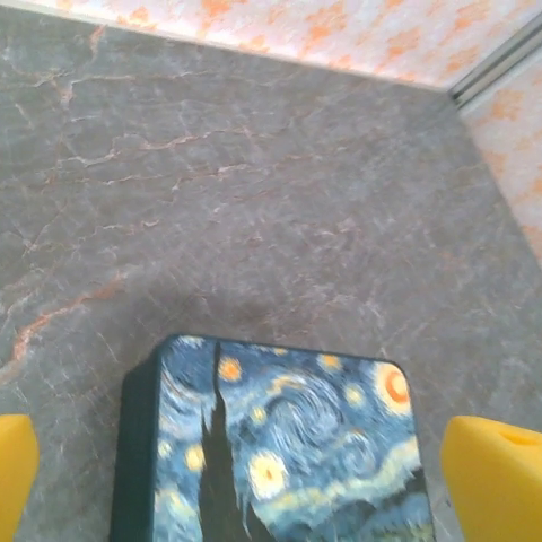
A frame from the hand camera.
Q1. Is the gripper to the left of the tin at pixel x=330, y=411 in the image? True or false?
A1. True

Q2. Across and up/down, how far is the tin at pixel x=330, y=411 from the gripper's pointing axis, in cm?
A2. It's 5.3 centimeters right and 11.0 centimeters down in the gripper's frame.

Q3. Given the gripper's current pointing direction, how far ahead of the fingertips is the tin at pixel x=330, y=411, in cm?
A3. Roughly 12.5 centimeters ahead of the tips.

